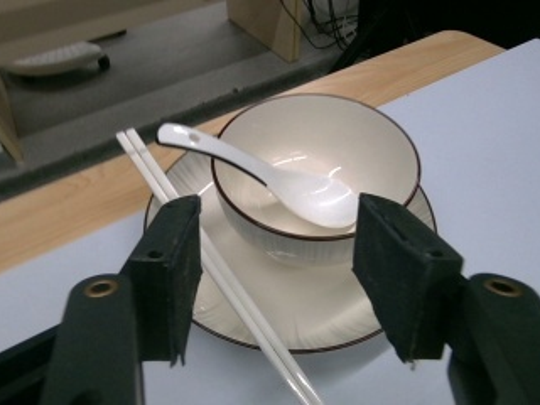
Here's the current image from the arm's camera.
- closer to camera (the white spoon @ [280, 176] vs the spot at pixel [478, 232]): the white spoon @ [280, 176]
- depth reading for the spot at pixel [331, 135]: 9.4 inches
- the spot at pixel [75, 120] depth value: 54.1 inches
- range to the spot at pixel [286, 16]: 61.4 inches
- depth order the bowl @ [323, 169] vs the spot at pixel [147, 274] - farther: the bowl @ [323, 169]
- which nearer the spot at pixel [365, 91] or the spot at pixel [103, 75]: the spot at pixel [365, 91]
